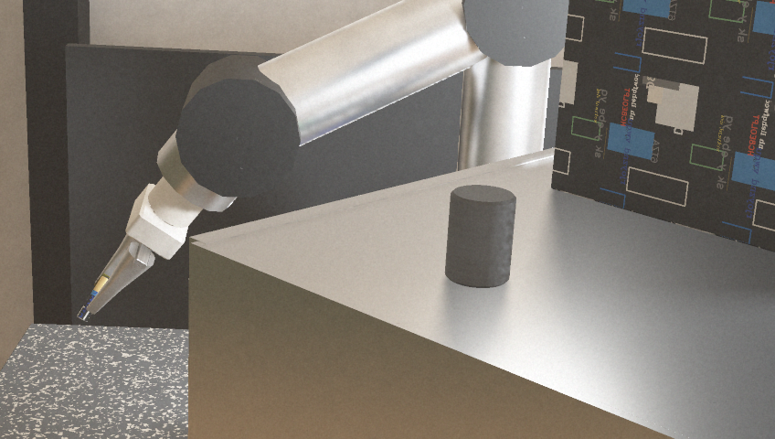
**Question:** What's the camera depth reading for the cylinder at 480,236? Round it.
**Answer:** 19 inches

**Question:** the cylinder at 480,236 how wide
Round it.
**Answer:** 1 inch

